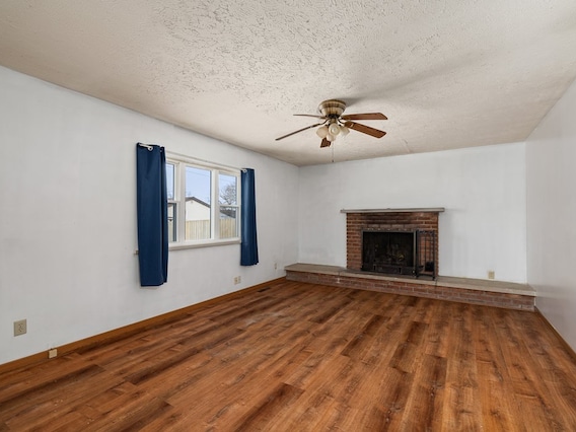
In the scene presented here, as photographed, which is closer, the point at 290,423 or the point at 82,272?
the point at 290,423

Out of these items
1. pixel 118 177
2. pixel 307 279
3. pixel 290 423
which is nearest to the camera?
pixel 290 423

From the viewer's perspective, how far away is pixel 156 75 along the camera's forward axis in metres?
2.42

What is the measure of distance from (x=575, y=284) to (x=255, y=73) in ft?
11.0

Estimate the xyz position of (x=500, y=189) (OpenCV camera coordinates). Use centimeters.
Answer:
(344, -44, 422)

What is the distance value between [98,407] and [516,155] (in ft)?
19.0

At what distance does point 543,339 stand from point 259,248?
4.05 metres

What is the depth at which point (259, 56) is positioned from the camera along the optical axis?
2.08 meters

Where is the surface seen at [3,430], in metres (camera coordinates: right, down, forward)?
(-1.69, 1.28, 1.72)

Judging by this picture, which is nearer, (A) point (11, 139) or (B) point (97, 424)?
(B) point (97, 424)

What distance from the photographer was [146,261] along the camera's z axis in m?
3.27

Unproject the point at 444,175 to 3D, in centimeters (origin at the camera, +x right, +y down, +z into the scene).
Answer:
(278, -71, 467)

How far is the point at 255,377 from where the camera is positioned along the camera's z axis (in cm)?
220

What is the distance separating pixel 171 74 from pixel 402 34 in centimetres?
186

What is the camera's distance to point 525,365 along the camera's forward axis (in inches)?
88.1

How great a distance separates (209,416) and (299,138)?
341 centimetres

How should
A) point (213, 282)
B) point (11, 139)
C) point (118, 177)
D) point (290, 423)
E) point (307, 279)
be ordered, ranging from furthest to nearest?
point (307, 279), point (213, 282), point (118, 177), point (11, 139), point (290, 423)

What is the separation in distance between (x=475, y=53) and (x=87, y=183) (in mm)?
3642

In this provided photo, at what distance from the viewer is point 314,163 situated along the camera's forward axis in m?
5.91

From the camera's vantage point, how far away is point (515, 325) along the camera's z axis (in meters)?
3.14

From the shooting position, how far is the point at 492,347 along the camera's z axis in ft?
8.52

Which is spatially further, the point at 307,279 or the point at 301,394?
the point at 307,279

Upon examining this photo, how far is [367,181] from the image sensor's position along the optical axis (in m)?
5.41
